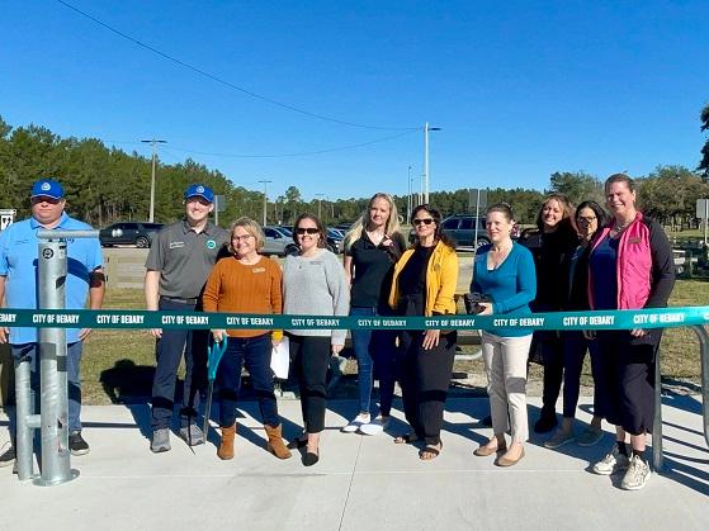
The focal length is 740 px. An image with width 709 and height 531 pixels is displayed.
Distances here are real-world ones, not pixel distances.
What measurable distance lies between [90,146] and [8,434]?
75171 millimetres

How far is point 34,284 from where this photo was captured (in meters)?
4.77

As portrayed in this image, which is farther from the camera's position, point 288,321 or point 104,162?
point 104,162

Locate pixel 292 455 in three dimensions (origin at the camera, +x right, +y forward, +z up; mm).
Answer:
(-398, 4877, -1239)

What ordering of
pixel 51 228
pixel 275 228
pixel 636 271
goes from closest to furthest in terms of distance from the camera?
pixel 636 271, pixel 51 228, pixel 275 228

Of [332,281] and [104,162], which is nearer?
[332,281]

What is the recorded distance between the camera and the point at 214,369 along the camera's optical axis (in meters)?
4.82

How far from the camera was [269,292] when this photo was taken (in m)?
4.73

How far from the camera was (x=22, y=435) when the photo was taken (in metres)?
4.48

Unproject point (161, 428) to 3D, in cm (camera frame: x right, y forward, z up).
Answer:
(-129, 511, -110)

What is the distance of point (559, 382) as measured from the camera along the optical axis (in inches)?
203

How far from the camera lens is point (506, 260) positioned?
4.52 m

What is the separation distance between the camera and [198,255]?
5098 millimetres

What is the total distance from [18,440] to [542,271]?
3.45 meters

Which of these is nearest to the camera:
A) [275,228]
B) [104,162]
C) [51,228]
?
[51,228]

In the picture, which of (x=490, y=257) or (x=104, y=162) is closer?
(x=490, y=257)

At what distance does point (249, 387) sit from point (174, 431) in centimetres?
139

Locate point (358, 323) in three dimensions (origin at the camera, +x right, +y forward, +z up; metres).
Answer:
(0.03, 4.36, -0.34)

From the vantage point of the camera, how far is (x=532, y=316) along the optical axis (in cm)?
421

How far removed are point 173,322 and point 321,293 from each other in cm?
92

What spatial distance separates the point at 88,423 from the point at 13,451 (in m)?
0.88

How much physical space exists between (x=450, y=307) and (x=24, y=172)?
62037mm

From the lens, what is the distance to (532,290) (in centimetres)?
450
